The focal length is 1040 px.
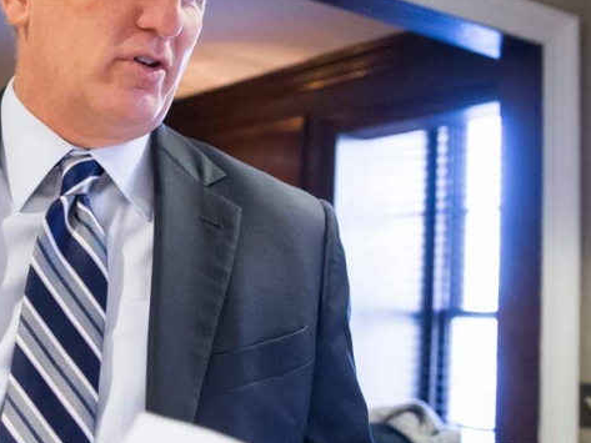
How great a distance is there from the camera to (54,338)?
0.98 metres

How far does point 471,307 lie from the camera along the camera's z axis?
439 centimetres

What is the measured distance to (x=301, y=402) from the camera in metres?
1.11

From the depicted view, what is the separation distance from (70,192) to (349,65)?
362 cm

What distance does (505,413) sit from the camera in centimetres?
339

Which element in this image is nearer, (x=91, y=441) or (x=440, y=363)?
(x=91, y=441)

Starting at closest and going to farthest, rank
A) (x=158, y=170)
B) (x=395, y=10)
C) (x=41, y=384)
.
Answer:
(x=41, y=384) → (x=158, y=170) → (x=395, y=10)

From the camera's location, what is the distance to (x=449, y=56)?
4.08 meters

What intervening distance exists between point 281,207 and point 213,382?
0.81 feet

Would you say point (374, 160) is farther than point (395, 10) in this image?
Yes

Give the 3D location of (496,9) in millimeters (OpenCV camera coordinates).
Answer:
(608, -646, 3200)

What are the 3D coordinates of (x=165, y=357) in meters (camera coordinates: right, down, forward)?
(-0.13, 0.13, 1.02)

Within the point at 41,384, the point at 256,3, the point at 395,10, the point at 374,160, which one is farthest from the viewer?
the point at 374,160

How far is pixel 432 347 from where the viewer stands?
4520mm

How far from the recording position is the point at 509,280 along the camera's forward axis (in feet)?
11.2

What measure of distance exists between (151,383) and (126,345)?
0.06 m

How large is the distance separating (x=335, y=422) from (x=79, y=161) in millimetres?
398

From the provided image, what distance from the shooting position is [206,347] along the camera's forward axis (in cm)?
105

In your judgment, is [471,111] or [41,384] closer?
[41,384]

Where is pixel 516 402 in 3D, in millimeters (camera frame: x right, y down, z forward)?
(686, 565, 3349)

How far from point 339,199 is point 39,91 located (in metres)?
3.60

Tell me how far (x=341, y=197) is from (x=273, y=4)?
1008 mm

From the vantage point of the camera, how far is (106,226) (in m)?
1.11
